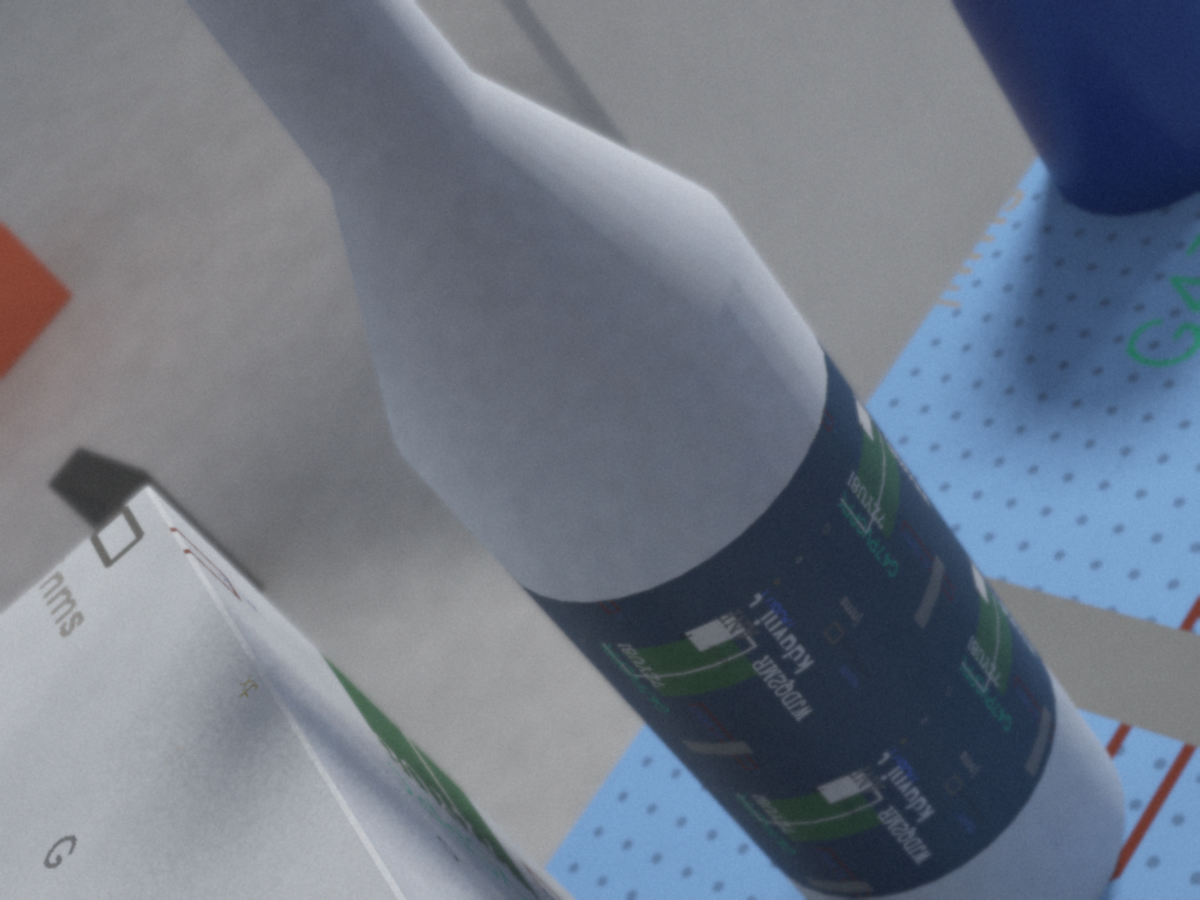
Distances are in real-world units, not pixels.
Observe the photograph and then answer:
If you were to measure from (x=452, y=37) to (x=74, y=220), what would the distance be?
2.185 feet

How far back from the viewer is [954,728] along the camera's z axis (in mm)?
460

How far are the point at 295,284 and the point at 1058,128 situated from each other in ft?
7.433

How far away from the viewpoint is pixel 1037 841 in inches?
19.10

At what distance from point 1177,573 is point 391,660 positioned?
1735 mm

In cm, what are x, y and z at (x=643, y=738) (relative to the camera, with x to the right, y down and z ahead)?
(1.2, 7.8, 61.3)

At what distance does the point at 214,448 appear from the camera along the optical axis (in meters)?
2.682

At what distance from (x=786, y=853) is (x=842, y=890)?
1.5cm

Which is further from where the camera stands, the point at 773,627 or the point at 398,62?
the point at 773,627

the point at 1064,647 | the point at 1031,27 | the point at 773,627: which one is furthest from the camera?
the point at 1031,27

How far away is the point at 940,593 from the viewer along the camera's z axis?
45.2 cm

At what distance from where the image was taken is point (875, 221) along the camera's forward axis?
1.959m

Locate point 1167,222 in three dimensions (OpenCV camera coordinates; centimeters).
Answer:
(15.9, -6.4, 63.4)

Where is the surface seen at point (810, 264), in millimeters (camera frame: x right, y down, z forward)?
(179, -157, 1916)

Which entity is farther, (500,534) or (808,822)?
(808,822)

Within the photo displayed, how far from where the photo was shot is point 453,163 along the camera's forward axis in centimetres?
38.0

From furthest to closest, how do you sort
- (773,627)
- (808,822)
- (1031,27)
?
(1031,27) > (808,822) > (773,627)

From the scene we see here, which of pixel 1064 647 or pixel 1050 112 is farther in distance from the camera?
pixel 1050 112

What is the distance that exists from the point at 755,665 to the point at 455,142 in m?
0.119

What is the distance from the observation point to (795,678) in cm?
43.5

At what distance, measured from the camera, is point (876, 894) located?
0.483 metres

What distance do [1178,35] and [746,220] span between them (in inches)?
49.40

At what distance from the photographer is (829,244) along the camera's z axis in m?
1.927
